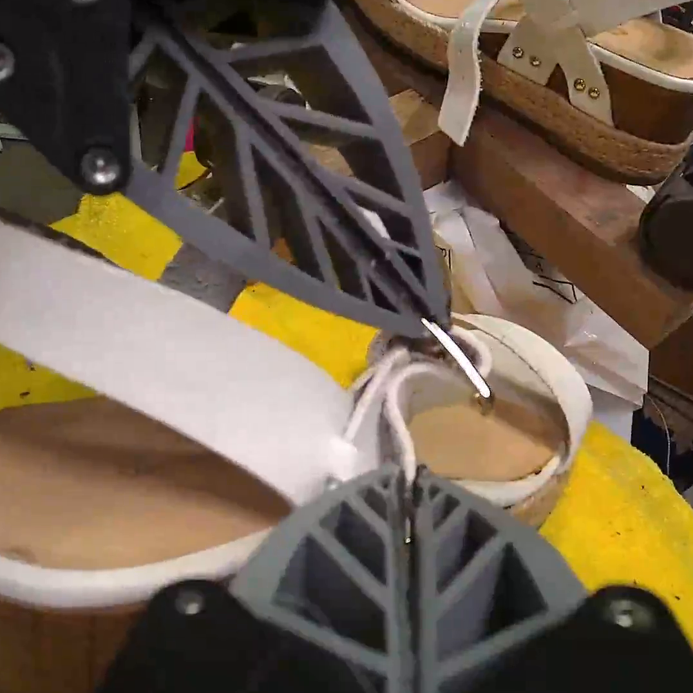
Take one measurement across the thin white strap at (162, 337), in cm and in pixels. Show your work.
Physical size ≈ 1.8 cm
Edges: (126, 405), (185, 296)
Size in the image = √((185 − 126)² + (405 − 296)²) = 124 px
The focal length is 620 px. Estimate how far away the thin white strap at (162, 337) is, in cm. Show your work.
Distance from the camera = focal length × physical size / size in the image = 620 × 1.8 / 124 = 9.0 cm
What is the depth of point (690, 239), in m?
0.241
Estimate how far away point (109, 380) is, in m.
0.087
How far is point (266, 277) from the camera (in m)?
0.099
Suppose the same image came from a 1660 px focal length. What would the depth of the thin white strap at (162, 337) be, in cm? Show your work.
Distance from the camera = focal length × physical size / size in the image = 1660 × 1.8 / 124 = 24.1 cm
